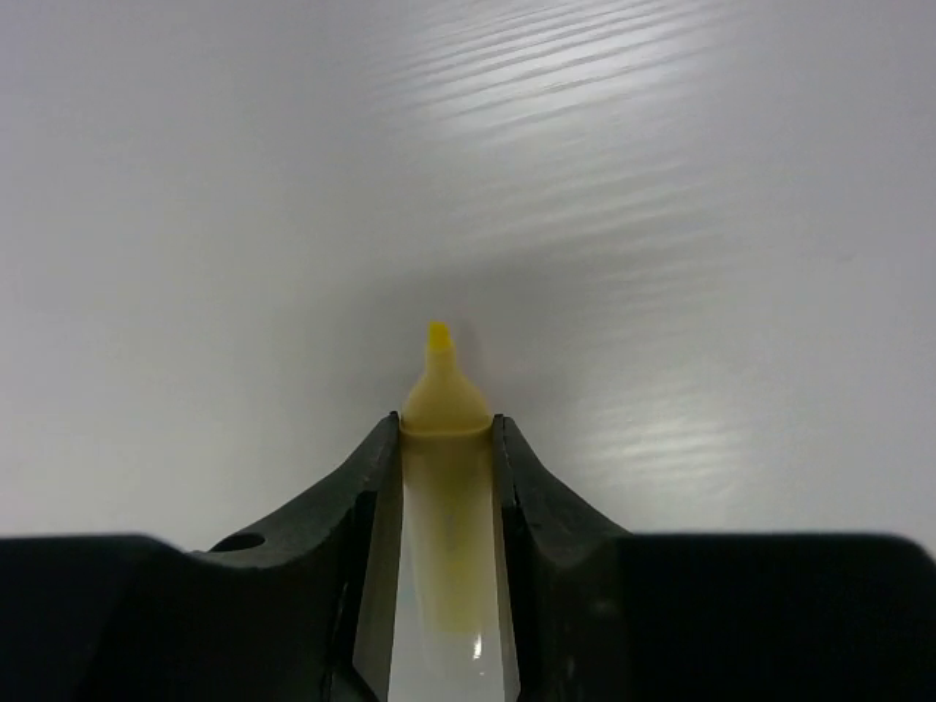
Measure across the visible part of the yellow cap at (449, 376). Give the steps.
Actual span: about 2.3 cm
Edge pixels: (446, 434), (451, 339)
Span in the image = sqrt((451 - 446)^2 + (434 - 339)^2) = 95 px
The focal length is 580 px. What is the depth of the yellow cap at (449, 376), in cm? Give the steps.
Depth = focal length * actual span / span in the image = 580 * 2.3 / 95 = 14.0 cm
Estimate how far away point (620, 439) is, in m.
0.177
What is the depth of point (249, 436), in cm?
19.1
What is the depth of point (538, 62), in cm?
15.2
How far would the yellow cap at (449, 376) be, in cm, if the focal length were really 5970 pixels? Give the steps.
Depth = focal length * actual span / span in the image = 5970 * 2.3 / 95 = 144.5 cm
